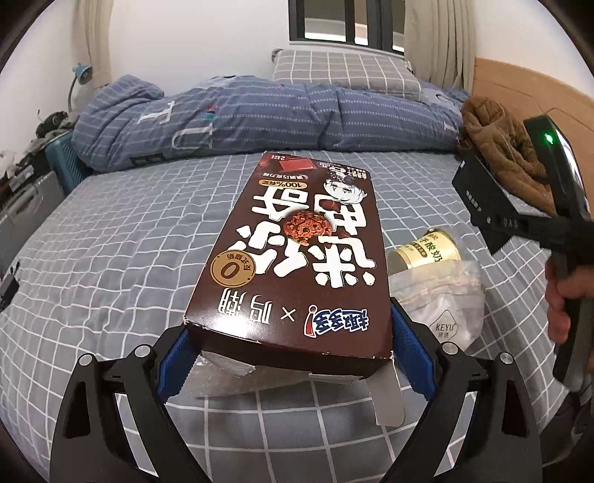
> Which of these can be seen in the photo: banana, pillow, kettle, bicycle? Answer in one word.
Pillow
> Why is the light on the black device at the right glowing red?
The light on that device is green, not red.
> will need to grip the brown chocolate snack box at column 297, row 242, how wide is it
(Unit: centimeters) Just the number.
8.8
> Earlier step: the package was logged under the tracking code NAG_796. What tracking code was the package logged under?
The package was logged under NAG_796.
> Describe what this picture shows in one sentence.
A black gripper with blue pads holds a brown snack box above a bed with a grey checked sheet, while a hand holds a black device on the right.
